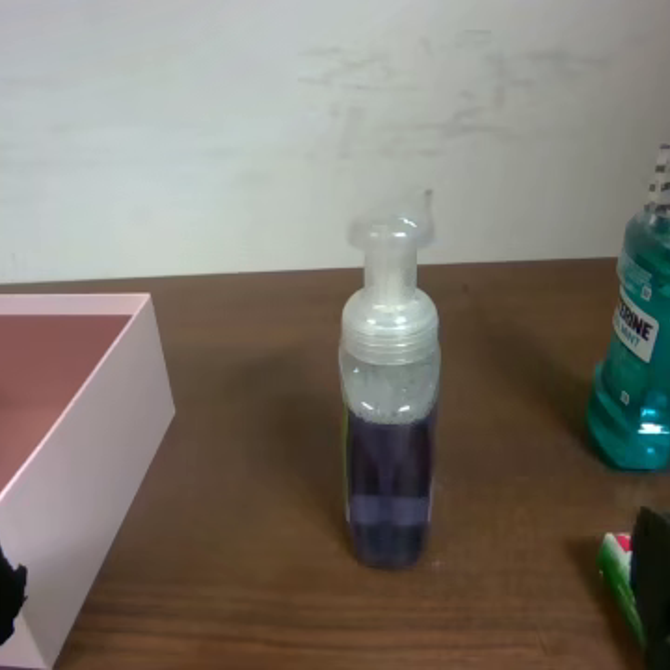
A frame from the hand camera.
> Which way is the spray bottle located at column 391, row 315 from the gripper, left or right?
Right
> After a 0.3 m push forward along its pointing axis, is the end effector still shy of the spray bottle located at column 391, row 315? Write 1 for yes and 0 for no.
0
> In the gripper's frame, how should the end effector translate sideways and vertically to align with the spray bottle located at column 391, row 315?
0.039 m to the right, then 0.024 m down
